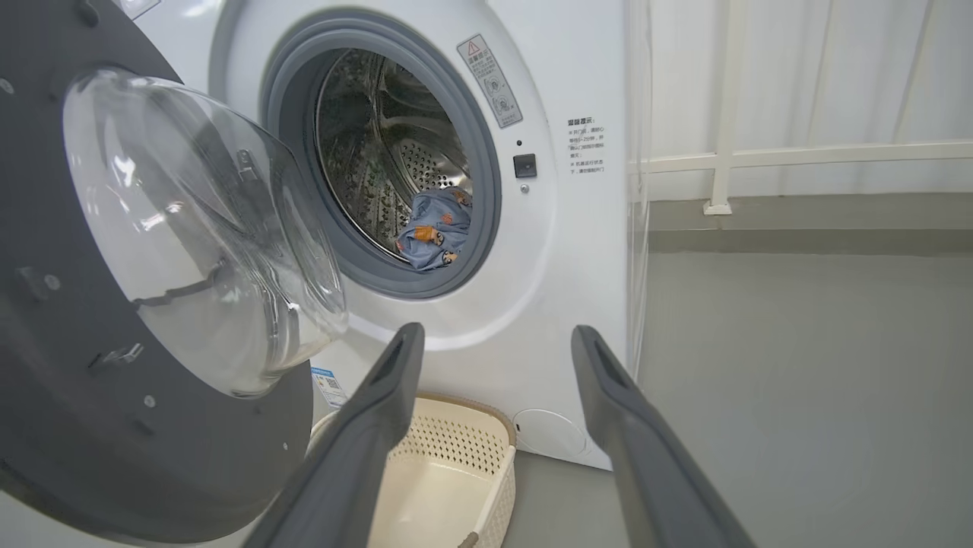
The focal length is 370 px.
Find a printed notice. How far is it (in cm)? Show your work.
Pixel: (471, 48)
Endpoints: (468, 39), (514, 122)
Apparent size = sqrt((514 - 468)^2 + (122 - 39)^2) = 95 px
Physical size: about 8.0 cm
Depth = focal length * physical size / apparent size = 370 * 8.0 / 95 = 31.2 cm
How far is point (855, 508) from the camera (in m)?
0.412
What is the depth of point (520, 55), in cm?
30.1
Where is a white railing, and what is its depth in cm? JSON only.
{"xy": [727, 158], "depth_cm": 92.2}
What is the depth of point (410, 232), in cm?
54.2
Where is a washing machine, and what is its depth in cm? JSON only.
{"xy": [325, 78], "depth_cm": 44.2}
